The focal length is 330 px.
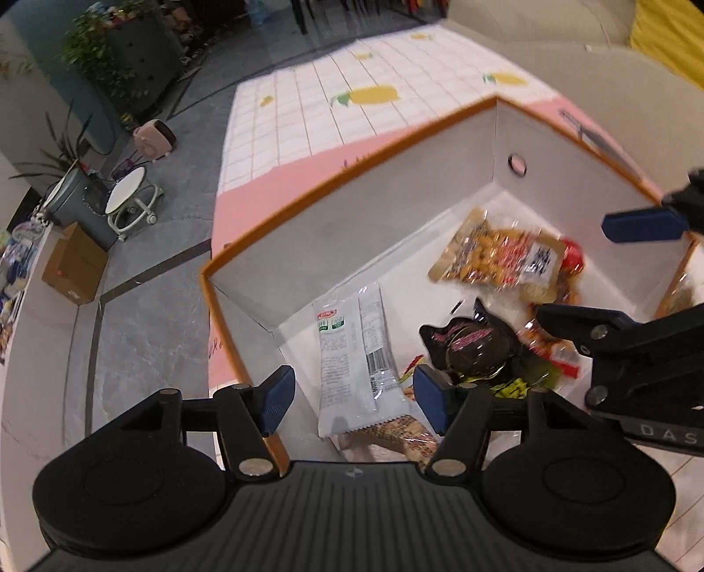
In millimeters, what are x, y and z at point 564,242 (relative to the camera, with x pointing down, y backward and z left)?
(-50, -262, -199)

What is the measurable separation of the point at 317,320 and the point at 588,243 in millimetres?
268

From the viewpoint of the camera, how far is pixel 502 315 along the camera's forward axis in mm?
245

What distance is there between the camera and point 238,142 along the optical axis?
1.730ft

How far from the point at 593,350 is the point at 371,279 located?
234 mm

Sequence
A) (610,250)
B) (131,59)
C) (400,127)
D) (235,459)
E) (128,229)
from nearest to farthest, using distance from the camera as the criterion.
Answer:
(235,459), (610,250), (400,127), (128,229), (131,59)

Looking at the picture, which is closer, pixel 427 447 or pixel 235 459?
pixel 235 459

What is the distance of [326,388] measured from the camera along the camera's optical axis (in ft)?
0.766

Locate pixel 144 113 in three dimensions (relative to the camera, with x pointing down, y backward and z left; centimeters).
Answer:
(-154.5, -206.6, 178.2)

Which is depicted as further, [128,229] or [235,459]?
[128,229]

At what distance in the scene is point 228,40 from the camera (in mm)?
3076

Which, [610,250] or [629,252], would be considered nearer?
[629,252]

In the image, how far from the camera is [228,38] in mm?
3144

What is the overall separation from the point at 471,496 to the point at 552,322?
0.097 meters

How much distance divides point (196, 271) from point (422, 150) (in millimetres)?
929

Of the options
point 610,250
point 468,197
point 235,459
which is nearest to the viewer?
point 235,459

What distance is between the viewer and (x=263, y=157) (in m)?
0.473

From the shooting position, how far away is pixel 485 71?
475mm

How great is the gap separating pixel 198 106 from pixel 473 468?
251.3 centimetres

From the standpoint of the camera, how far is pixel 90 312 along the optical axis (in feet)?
3.533

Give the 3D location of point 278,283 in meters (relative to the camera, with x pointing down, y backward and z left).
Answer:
(-0.009, -0.270, 0.063)

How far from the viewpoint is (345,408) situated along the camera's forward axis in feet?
0.710

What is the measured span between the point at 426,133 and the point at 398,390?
7.71 inches
